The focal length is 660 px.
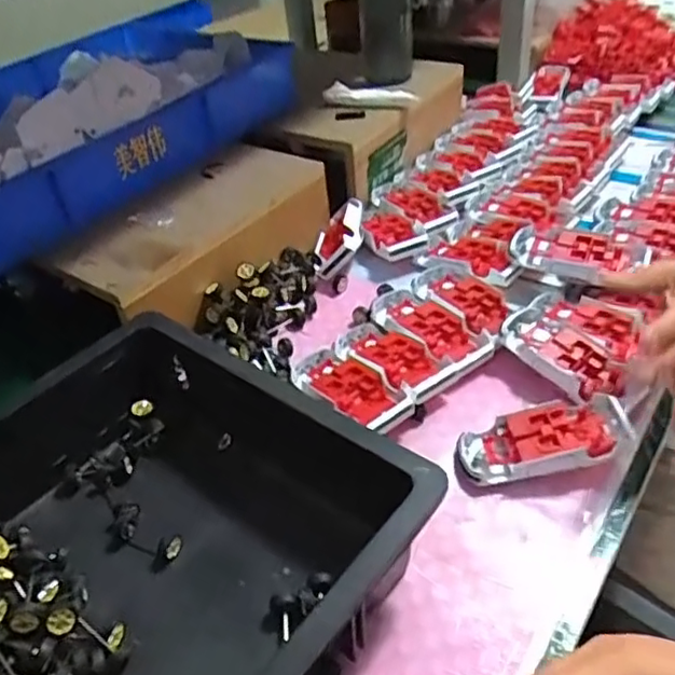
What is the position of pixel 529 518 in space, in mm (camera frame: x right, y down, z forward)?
(144, 135, 496)

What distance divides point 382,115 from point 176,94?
27.0 centimetres

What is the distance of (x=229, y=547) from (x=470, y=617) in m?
0.18

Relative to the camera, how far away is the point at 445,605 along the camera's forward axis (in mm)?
449

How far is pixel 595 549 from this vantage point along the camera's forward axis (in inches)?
18.59

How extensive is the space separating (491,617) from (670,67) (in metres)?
1.10

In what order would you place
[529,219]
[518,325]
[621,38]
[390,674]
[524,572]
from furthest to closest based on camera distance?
[621,38] → [529,219] → [518,325] → [524,572] → [390,674]

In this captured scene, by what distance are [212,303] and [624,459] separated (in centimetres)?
40.0

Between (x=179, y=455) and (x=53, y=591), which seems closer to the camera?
(x=53, y=591)

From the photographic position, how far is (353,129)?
83.8 cm

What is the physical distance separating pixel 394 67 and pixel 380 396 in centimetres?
54.4

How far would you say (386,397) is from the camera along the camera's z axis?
0.56 meters

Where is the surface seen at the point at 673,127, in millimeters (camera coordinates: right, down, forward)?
(476, -297, 940)

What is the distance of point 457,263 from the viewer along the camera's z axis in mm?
706

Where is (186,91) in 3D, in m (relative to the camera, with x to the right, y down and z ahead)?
(-0.167, -0.272, 0.732)

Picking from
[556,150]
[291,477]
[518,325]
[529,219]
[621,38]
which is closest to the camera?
[291,477]

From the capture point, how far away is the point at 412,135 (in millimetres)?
978

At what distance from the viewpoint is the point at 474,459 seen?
52.8 cm

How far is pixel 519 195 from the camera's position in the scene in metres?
0.79

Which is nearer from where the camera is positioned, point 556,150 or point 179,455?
point 179,455

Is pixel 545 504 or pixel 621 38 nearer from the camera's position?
pixel 545 504

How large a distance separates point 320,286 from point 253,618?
378mm

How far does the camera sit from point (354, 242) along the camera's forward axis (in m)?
0.72
